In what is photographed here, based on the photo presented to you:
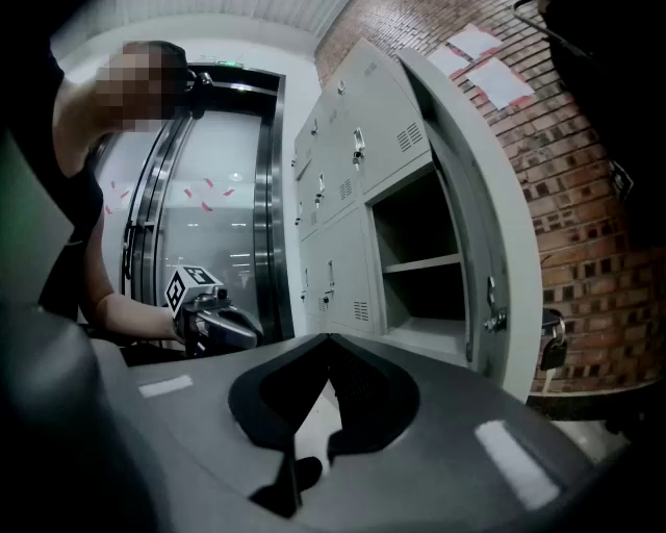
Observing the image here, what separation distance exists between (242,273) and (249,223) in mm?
359

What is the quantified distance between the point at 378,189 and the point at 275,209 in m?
0.73

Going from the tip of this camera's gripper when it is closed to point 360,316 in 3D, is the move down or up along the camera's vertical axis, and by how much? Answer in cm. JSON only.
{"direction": "down", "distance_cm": 12.9}

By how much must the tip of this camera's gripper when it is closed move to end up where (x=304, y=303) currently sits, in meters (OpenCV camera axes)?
(-0.170, 0.185, 0.813)

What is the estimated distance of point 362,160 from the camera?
475 millimetres

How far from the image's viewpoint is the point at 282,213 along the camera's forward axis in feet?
3.14

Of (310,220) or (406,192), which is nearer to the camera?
(406,192)

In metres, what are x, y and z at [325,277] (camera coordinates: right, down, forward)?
(-0.040, 0.062, 0.714)

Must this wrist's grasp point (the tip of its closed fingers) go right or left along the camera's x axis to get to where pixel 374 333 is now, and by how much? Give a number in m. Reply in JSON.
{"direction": "right", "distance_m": 0.134}

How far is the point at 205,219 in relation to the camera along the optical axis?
890 millimetres

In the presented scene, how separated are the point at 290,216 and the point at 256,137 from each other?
0.98 meters

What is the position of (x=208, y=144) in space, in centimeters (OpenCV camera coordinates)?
(-108.2, -103.6, 94.0)

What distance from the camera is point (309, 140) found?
0.81 meters

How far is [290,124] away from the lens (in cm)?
109.5

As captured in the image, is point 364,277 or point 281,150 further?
point 281,150

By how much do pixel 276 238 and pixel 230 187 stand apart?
1.995 feet

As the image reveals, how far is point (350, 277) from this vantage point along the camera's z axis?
56.1cm

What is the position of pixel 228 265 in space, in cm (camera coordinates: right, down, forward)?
(-69.6, 1.4, 92.5)

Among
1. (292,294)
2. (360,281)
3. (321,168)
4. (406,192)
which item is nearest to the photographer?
(406,192)

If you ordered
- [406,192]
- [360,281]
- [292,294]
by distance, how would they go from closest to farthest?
[406,192], [360,281], [292,294]

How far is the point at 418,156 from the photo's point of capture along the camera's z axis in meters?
0.31

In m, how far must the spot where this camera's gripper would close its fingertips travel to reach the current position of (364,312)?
0.42

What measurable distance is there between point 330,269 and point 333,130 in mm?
656

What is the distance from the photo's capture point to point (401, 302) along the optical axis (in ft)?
1.64

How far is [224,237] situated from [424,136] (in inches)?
45.95

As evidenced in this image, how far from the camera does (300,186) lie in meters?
0.95

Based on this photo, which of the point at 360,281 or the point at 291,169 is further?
the point at 291,169
